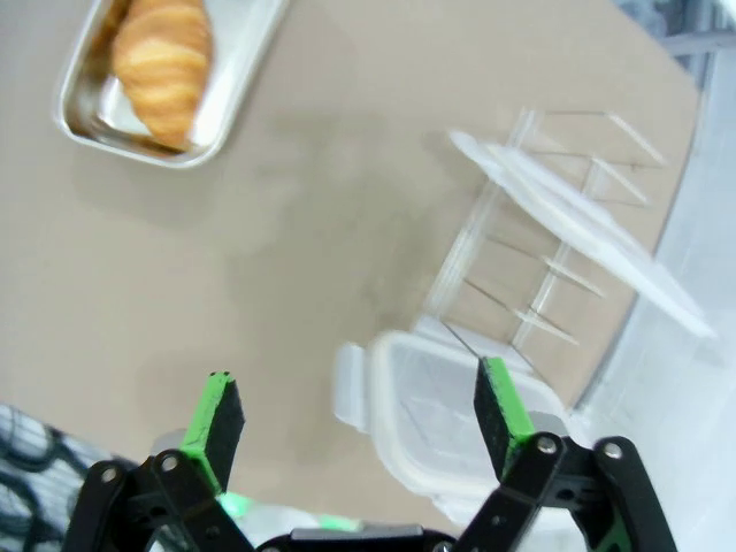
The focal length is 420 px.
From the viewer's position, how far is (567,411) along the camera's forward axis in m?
0.411

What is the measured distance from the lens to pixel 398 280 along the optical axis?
0.335m

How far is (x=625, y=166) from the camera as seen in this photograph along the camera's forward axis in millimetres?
339

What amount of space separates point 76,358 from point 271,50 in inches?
12.15

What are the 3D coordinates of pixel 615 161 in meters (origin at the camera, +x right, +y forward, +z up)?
(0.234, 0.337, 0.116)

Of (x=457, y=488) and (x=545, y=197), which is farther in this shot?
(x=457, y=488)

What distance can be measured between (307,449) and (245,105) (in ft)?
0.983

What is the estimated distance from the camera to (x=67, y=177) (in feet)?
0.880

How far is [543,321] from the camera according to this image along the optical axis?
36.8cm

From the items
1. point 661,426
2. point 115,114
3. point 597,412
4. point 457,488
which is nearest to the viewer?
point 457,488

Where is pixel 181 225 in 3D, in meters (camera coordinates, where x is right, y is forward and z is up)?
(-0.142, 0.295, 0.044)

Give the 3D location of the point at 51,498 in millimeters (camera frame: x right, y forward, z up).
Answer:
(-531, 487, -359)

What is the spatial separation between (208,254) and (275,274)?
0.054m

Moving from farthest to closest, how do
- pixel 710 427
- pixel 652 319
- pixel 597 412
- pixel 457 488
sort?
pixel 597 412, pixel 652 319, pixel 710 427, pixel 457 488

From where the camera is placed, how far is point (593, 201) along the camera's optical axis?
343mm

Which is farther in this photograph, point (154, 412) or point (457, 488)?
point (154, 412)

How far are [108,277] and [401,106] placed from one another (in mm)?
270

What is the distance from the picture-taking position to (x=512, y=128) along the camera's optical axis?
0.314 meters

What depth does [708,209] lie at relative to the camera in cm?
115.2

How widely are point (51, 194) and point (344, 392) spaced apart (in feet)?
0.930

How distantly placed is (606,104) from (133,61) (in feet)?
1.270

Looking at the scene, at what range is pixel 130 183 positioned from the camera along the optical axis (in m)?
0.280

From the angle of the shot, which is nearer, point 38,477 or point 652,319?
point 38,477
